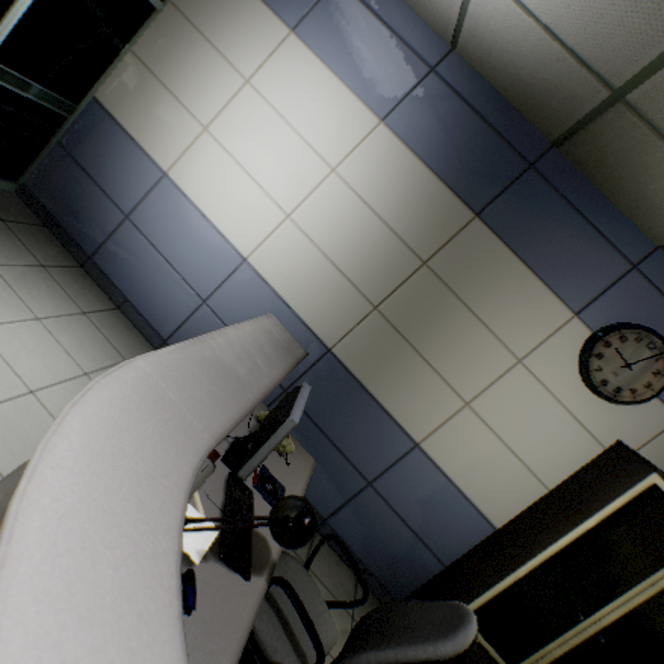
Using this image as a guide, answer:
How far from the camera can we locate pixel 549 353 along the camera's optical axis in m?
3.72

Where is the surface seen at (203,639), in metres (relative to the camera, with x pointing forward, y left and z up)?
(1.40, 0.37, -0.88)

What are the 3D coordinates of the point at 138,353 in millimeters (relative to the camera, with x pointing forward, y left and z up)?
(3789, 1574, -167)

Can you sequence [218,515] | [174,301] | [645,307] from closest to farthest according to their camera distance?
[218,515] → [645,307] → [174,301]

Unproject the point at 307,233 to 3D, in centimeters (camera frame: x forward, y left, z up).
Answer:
(381, 21, 78)

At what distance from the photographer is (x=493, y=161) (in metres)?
3.60

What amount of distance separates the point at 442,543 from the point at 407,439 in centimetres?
87

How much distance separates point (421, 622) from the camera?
1976 mm

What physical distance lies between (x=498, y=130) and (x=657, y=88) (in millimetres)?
1347

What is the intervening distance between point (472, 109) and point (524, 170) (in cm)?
58

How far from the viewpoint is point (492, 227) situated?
3652mm

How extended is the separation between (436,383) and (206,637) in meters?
2.73

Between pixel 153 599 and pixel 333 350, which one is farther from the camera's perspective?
pixel 333 350

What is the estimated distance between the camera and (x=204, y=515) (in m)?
1.78

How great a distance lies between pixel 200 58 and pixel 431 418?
11.2 ft

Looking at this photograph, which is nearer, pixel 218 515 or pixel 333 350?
pixel 218 515

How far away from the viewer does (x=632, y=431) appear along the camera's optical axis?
12.2ft

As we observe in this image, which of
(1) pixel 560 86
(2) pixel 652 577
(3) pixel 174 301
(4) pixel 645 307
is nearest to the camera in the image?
(1) pixel 560 86

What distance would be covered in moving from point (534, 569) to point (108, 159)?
444cm

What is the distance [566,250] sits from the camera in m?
3.62

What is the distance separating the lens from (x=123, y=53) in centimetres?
376

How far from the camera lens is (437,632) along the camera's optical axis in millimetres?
1843
